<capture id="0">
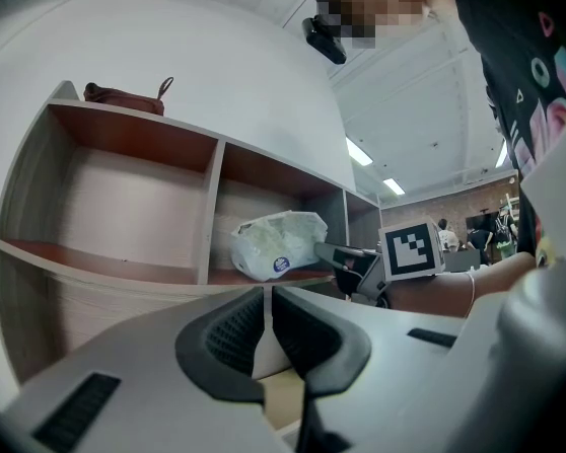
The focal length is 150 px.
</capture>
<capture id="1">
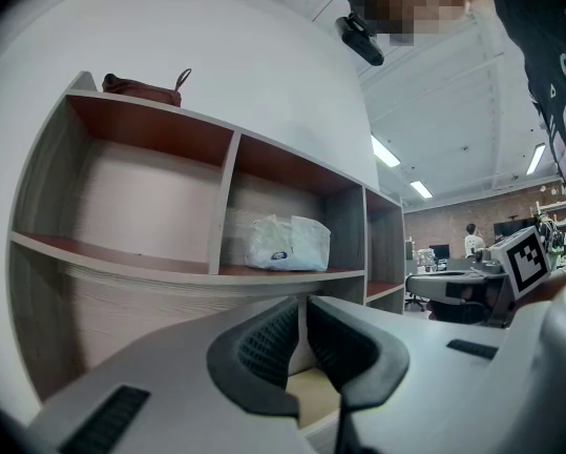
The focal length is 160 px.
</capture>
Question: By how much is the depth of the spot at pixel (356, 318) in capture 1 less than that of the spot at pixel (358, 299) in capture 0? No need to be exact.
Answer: 14 cm

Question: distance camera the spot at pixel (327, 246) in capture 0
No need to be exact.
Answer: 26 cm

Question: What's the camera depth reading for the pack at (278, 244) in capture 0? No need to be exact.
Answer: 26 cm

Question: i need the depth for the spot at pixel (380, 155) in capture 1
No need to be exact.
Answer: 251 cm

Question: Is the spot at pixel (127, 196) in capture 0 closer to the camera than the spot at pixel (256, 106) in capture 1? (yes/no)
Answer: yes

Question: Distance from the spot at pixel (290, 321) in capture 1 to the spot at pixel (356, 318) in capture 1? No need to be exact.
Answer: 4 cm

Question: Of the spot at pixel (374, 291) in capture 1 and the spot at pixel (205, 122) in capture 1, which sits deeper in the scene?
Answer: the spot at pixel (374, 291) in capture 1

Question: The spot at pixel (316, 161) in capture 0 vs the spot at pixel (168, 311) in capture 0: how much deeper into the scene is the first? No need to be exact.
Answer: 49 cm

